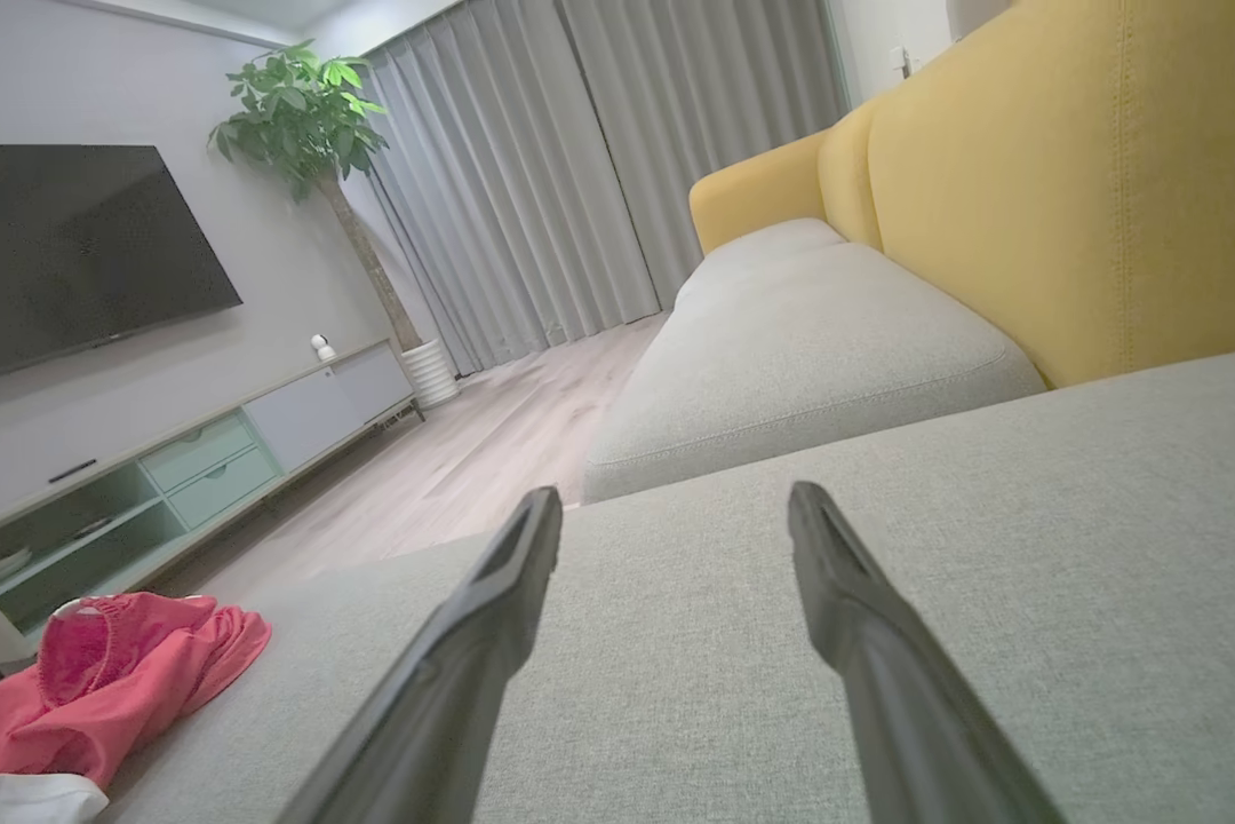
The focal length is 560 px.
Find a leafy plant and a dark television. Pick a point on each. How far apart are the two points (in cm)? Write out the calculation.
Leafy plant: pixel (300, 103), depth ≈ 275.1 cm
Dark television: pixel (61, 253), depth ≈ 190.2 cm
Offset across the image ≈ 109.8 cm
Depth offset = 275.1 − 190.2 = 84.9 cm
Straight-line distance = √(offset across the image² + depth offset²) = √(109.8² + 84.9²) = 138.8 cm
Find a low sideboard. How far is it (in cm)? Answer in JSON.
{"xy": [197, 458], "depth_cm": 197.7}
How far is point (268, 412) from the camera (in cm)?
227.0
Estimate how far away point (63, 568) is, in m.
1.612
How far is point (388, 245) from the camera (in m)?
3.774
